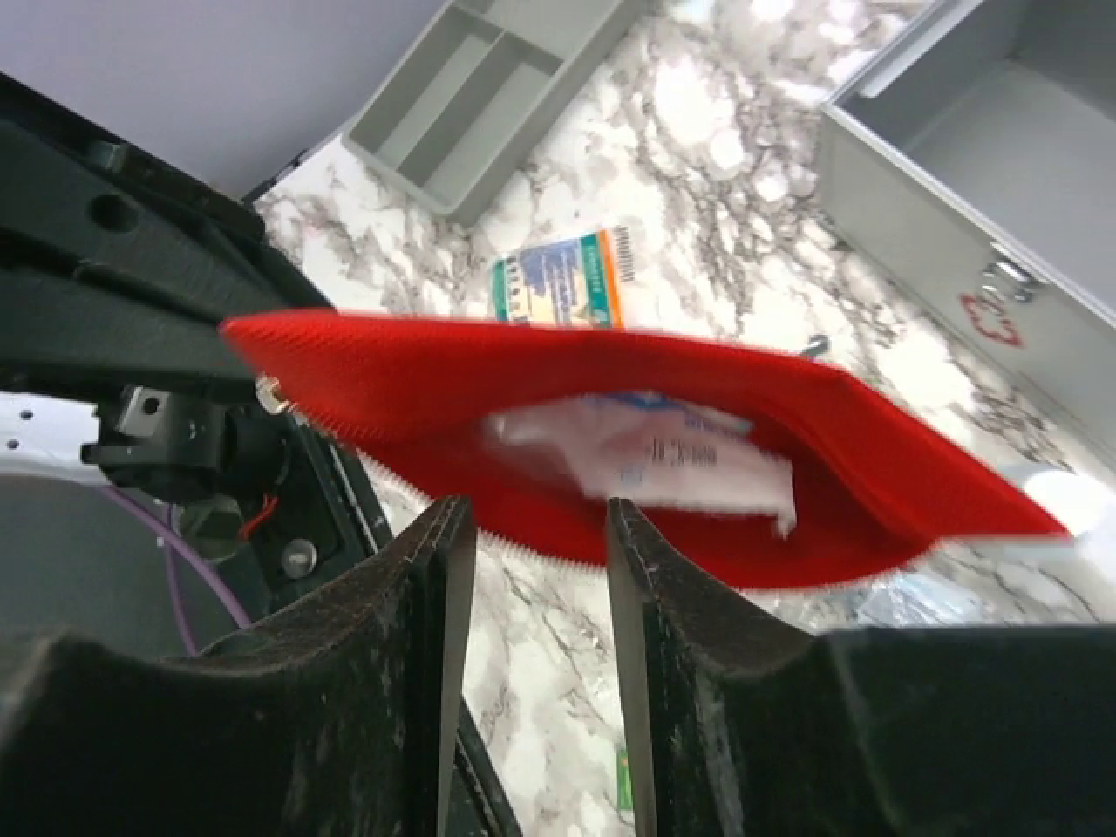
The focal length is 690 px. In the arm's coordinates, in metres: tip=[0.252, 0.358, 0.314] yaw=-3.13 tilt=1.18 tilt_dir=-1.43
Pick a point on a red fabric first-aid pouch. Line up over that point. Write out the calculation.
Red fabric first-aid pouch: at (405, 391)
Going straight down, the gripper lands at: (556, 521)
Gap right in the image ≈ -0.013 m
Gap up in the image ≈ 0.018 m
Image right, in the arm's axes = (cos(yaw), sin(yaw)) = (cos(-3.13), sin(-3.13)) = (-1.000, -0.012)
Image up, in the arm's axes = (-sin(yaw), cos(yaw)) = (0.012, -1.000)
Move = gap right × image right + gap up × image up = -0.013 × (-1.000, -0.012) + 0.018 × (0.012, -1.000) = (0.013, -0.018) m
Goal = tip + move = (0.252, 0.358) + (0.013, -0.018) = (0.265, 0.340) m
Distance to move = √(0.013² + (-0.018)²) = 0.022 m
Lined up before moving (within 0.02 m)? 0.022 ≥ 0.02, so no
